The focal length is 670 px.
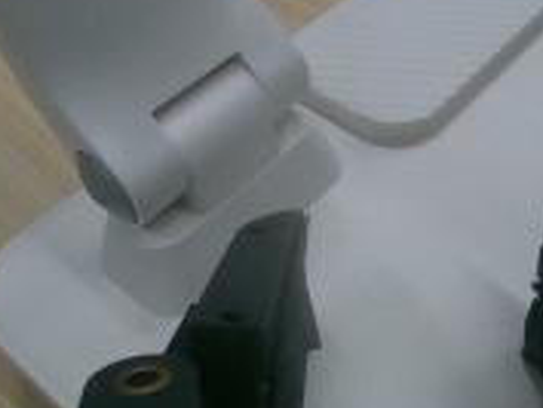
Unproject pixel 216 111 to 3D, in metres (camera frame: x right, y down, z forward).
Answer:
(-0.008, -0.014, 0.106)

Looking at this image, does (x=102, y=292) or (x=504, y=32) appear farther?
(x=504, y=32)

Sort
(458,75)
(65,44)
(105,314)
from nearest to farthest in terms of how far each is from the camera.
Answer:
(65,44), (105,314), (458,75)

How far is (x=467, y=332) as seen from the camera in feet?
0.353

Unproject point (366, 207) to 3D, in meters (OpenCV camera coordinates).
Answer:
(0.018, 0.001, 0.126)

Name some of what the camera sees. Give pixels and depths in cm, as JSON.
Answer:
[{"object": "hinge", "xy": [173, 145], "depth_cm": 10.3}]

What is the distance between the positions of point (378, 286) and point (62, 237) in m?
0.059

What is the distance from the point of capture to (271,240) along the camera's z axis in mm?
87

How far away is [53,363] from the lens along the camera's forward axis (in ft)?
0.373

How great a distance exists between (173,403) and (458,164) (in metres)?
0.086

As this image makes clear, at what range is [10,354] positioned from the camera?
11.5cm

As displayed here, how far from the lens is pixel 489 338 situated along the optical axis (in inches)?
4.18

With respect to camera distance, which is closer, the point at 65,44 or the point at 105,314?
the point at 65,44

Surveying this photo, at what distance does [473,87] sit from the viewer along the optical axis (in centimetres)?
14.1

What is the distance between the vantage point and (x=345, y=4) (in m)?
0.162

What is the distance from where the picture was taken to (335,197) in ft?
0.422

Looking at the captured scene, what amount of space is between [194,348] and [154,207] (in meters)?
0.039

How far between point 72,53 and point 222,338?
0.049 metres
